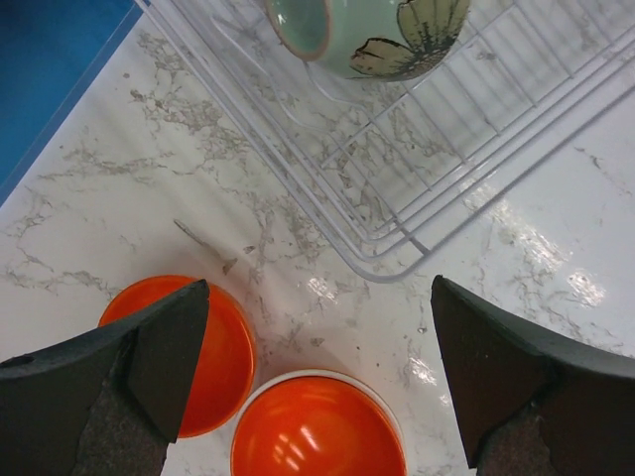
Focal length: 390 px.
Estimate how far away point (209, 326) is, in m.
0.289
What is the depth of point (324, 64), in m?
0.208
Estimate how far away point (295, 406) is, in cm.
26.1
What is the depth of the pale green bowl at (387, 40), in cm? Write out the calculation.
Actual size ≈ 9.2 cm
Edges: (281, 40), (454, 40)
Size in pixels = 454 − 281 = 173 px
Depth = focal length × actual size ÷ size in pixels = 390 × 9.2 ÷ 173 = 20.7 cm
